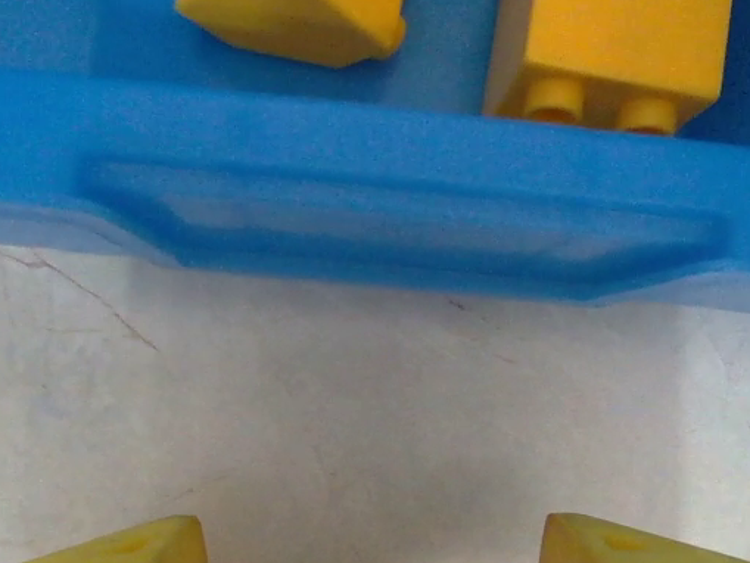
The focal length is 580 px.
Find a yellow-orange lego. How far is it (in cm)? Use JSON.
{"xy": [335, 19], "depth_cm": 10.3}
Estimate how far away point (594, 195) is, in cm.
6.3
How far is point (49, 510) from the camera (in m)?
0.11
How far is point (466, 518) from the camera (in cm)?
11.6
